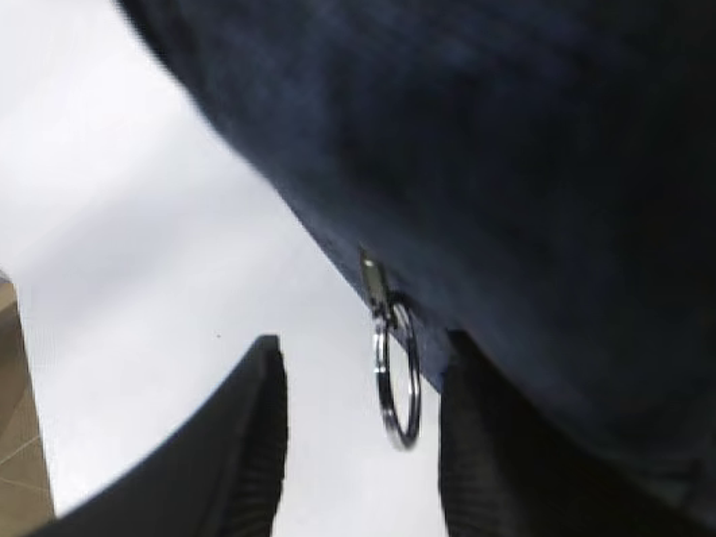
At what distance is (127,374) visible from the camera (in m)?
0.257

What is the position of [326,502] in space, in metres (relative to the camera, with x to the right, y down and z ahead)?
(-0.009, 0.069, 0.199)

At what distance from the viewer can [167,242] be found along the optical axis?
29.4 centimetres

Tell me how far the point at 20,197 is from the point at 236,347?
19.3cm

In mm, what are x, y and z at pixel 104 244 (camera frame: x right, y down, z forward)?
(-118, -11, 310)

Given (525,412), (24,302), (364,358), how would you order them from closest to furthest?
(525,412)
(364,358)
(24,302)

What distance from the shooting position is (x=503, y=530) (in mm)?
76

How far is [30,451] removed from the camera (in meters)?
1.226

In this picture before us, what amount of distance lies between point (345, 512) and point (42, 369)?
0.152 metres

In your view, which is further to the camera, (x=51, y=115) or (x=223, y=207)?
(x=51, y=115)

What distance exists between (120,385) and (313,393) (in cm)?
8.2

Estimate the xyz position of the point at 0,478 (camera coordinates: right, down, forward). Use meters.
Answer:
(-0.638, 0.373, 1.215)

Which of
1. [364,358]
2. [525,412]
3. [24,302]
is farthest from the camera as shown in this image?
[24,302]

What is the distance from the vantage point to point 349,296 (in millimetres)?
239

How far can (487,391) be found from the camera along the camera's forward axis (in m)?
0.095

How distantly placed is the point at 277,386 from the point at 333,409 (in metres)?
0.111

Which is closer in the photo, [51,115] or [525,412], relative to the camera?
[525,412]

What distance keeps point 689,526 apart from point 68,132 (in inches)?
15.41

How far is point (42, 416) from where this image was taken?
0.260m

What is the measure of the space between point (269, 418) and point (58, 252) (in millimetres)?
255

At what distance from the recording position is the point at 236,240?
0.913ft

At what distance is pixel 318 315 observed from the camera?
23.9 cm

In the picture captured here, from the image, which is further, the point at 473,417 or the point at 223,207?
the point at 223,207
